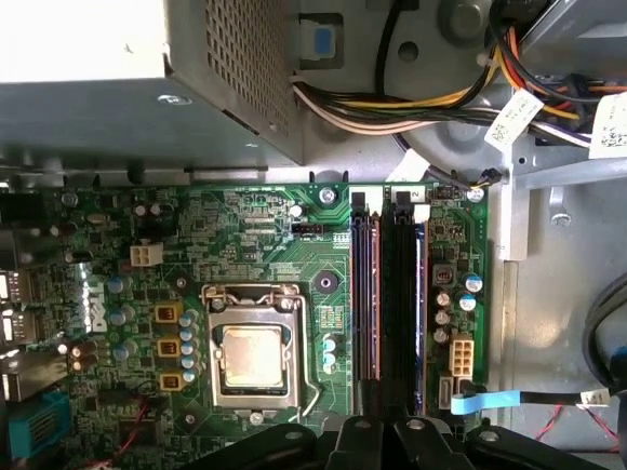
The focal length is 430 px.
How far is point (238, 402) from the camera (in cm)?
22.4
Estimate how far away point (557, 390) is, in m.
0.24
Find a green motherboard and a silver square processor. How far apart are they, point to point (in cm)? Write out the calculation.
Green motherboard: pixel (157, 264), depth ≈ 22.0 cm
Silver square processor: pixel (253, 359), depth ≈ 21.9 cm
Difference in the image plane ≈ 7.0 cm
Depth difference = 22.0 - 21.9 = 0.1 cm
Straight-line distance = √(difference in the image plane² + depth difference²) = √(7.0² + 0.1²) = 7.0 cm
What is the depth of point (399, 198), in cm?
19.3
